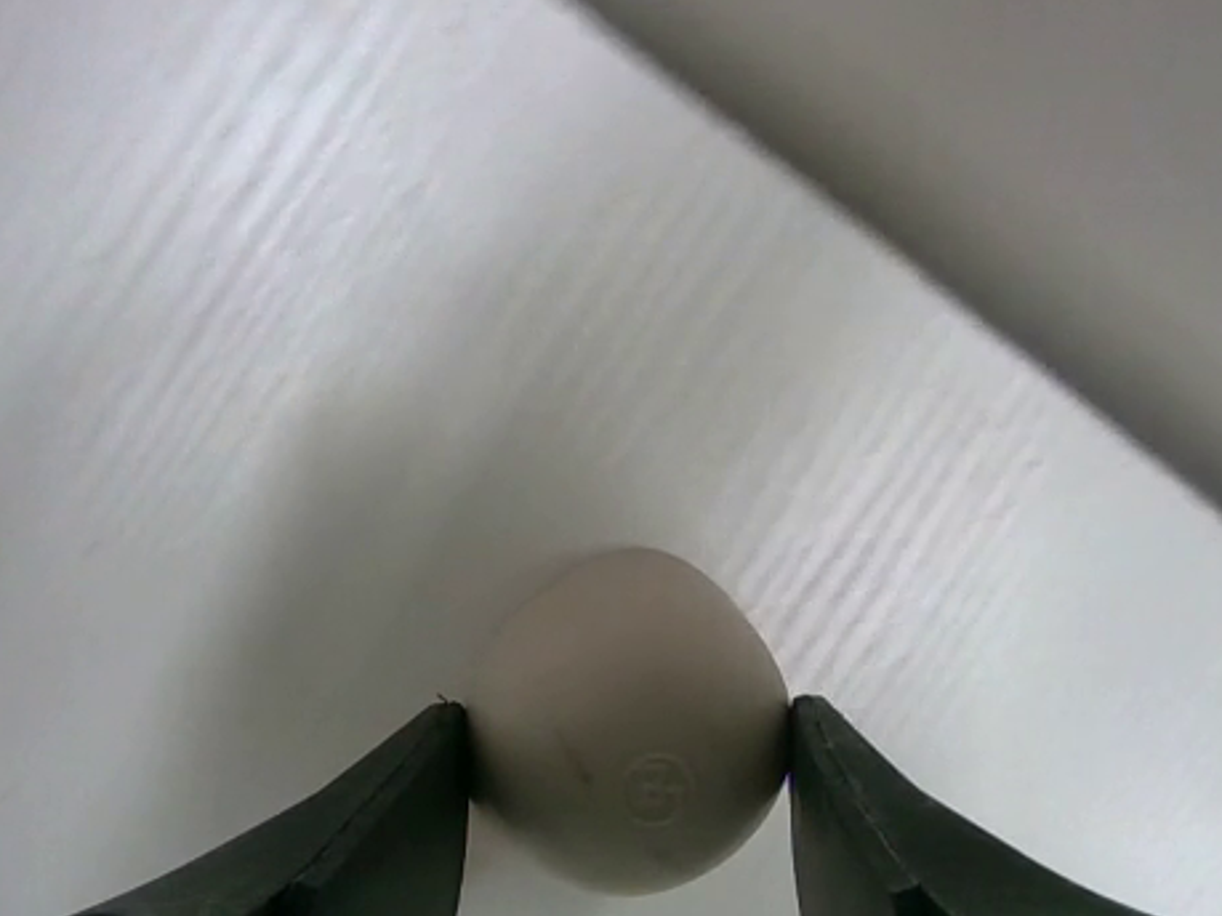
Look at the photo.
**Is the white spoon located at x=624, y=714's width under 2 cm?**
No.

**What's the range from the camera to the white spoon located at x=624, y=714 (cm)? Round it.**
13

